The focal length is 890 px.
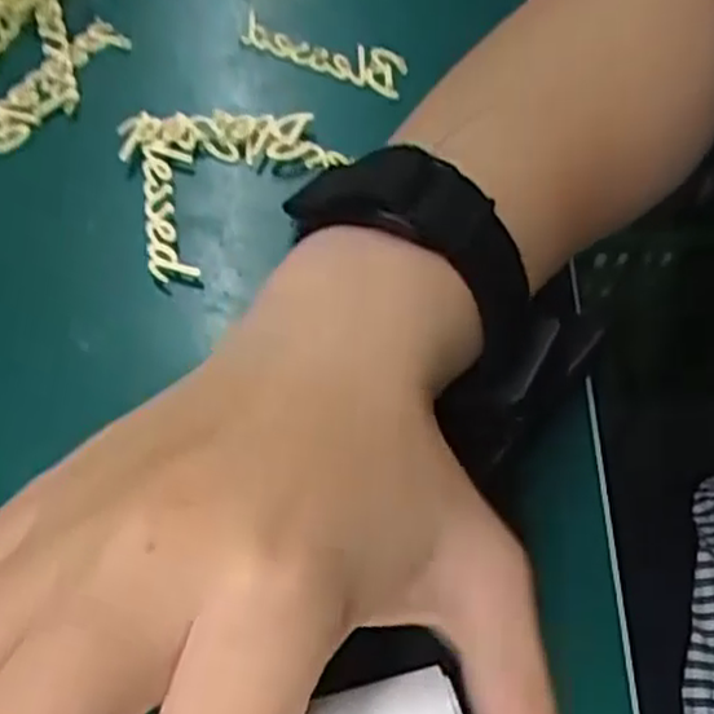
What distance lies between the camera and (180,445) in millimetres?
170

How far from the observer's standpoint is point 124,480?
0.530 feet

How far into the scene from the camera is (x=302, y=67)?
0.330 meters

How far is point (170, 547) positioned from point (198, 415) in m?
0.041

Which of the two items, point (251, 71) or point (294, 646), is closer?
point (294, 646)

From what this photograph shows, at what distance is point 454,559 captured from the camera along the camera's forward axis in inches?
6.83

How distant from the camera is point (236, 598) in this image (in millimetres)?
139

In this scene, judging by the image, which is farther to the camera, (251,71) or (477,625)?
(251,71)

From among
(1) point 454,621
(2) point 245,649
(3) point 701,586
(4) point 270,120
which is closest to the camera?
(2) point 245,649

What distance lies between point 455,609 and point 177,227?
0.175m

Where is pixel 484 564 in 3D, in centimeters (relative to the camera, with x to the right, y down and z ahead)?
(2.5, 4.1, 17.6)

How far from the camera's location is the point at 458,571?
17.3 cm

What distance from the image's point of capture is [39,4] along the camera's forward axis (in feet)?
1.083

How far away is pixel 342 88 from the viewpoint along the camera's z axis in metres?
0.329

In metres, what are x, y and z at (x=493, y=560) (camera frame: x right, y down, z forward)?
(0.027, 0.041, 0.177)

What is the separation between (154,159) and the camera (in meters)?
0.304

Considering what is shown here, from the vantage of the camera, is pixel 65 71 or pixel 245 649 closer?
pixel 245 649

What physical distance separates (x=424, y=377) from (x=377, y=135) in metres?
0.168

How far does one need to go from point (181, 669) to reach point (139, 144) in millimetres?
214

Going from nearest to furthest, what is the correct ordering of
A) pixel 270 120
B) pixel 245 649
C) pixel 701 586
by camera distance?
pixel 245 649, pixel 270 120, pixel 701 586

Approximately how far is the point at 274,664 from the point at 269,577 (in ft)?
0.043

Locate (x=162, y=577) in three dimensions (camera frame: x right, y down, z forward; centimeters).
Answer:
(-3.0, 3.4, 13.8)

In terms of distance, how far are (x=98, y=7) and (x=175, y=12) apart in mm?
29
